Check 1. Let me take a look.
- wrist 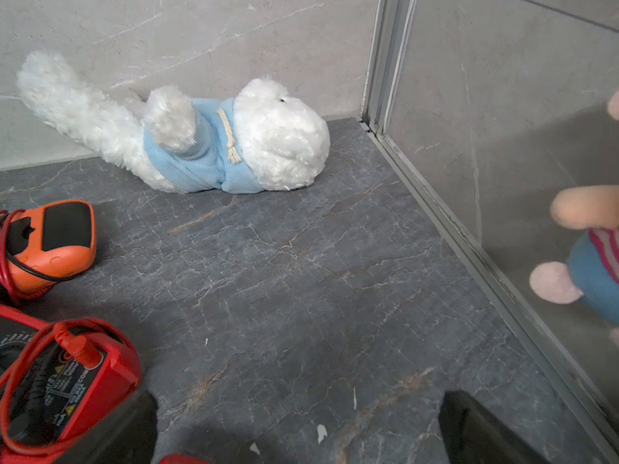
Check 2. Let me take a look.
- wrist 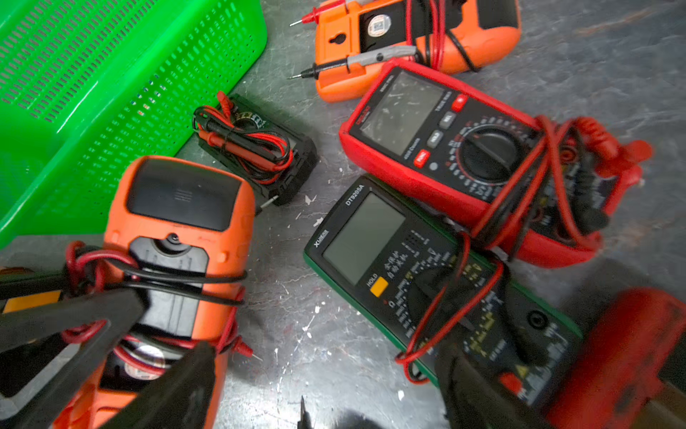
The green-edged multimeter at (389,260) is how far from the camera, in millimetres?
It's 173 mm away.
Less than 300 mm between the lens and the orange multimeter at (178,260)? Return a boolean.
True
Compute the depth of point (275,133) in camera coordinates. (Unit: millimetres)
Close to 210 mm.
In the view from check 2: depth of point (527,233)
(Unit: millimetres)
It's 137 mm away.
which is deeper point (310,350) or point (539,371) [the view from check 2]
I think point (310,350).
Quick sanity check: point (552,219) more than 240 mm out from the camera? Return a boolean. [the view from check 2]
False
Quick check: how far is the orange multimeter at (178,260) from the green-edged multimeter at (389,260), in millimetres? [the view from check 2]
About 133 mm apart.
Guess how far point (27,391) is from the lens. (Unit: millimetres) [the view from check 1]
Approximately 164 mm.
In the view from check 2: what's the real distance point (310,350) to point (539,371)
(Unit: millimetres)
Around 151 mm, point to point.
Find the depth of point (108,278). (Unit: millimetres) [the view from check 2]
It's roughly 132 mm from the lens.
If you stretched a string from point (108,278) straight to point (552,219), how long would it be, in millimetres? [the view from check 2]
Approximately 251 mm.
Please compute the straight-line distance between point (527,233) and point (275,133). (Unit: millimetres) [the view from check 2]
It comes to 192 mm.
